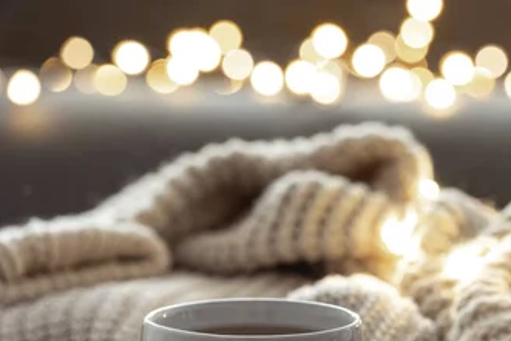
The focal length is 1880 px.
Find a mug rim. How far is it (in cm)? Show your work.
Location: (235, 301)
Edges: (144, 318), (360, 320)
Span in the image = √((360 − 144)² + (320 − 318)²) = 216 px
True span ≈ 8.4 cm
Depth = focal length × true span ÷ span in the image = 1880 × 8.4 ÷ 216 = 73.1 cm
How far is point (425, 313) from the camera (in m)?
0.925
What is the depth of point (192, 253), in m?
1.024
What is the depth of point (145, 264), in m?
0.993
